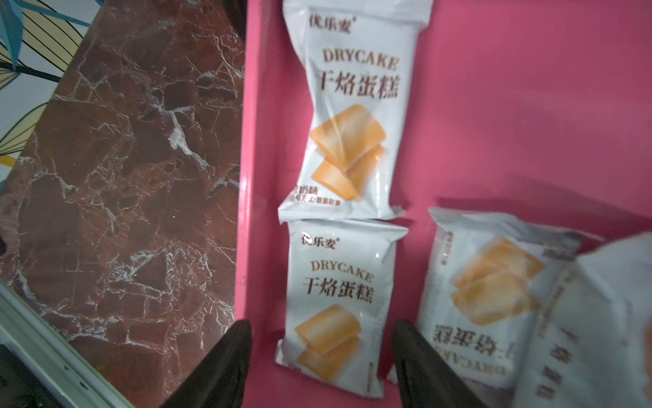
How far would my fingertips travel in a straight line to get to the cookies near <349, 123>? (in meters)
0.079
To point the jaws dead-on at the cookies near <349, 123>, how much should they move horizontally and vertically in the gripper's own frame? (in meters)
0.010 to the right, 0.073 up
